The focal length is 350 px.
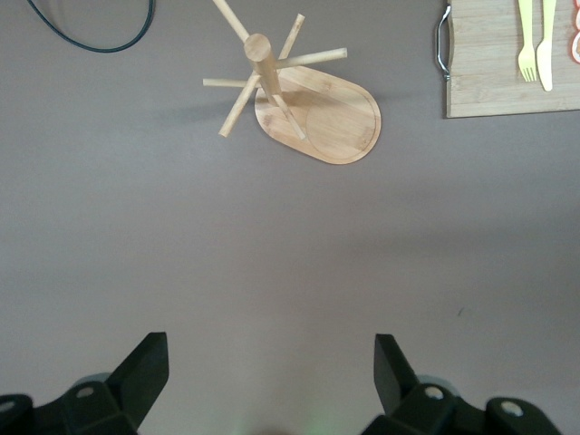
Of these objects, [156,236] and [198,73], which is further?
[156,236]

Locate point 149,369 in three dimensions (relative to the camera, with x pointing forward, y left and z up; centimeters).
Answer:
(13.1, 5.4, -5.6)

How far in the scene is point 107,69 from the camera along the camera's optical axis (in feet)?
1.958

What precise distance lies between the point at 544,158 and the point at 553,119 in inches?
2.62

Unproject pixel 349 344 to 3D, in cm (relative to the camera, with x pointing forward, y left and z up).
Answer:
(67.6, -10.9, -23.8)

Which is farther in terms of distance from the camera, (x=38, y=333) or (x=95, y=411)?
(x=38, y=333)

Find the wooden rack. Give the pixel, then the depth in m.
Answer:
(340, 119), 0.597 m

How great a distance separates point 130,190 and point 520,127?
696 millimetres

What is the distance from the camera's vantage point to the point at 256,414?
2.313ft

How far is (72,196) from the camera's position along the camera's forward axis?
634 mm

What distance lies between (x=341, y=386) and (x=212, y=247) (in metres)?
0.372

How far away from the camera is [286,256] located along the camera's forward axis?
648mm

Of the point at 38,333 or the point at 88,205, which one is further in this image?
the point at 38,333

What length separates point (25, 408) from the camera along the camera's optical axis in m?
0.097

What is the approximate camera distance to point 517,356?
0.676 metres

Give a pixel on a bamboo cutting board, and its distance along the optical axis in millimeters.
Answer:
[489,82], 577 millimeters

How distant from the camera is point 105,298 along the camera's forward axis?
0.666m

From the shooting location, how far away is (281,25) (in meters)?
0.583

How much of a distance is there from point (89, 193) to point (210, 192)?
8.74 inches
